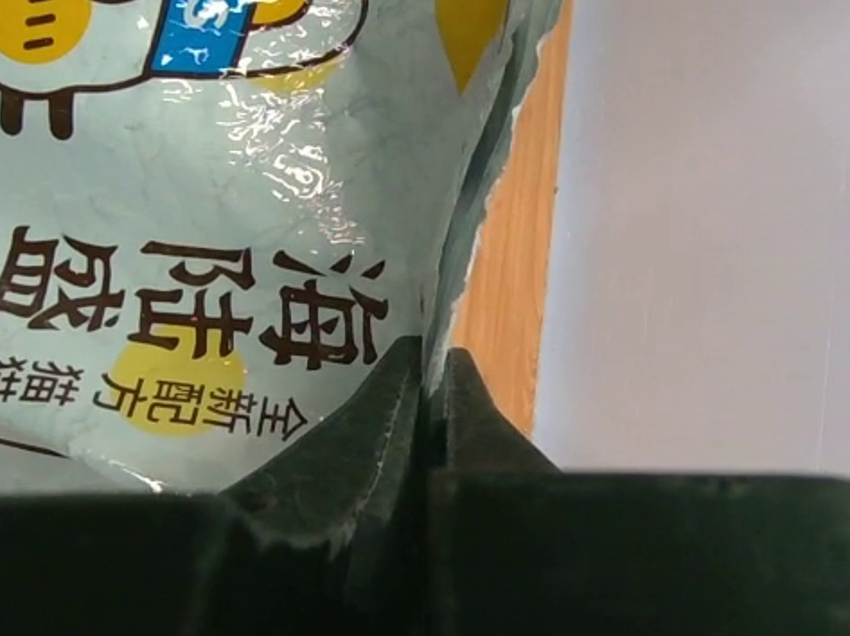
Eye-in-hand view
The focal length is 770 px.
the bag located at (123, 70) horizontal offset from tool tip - left: 6 cm
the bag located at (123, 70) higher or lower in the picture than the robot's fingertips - higher
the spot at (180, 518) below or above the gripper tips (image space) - below
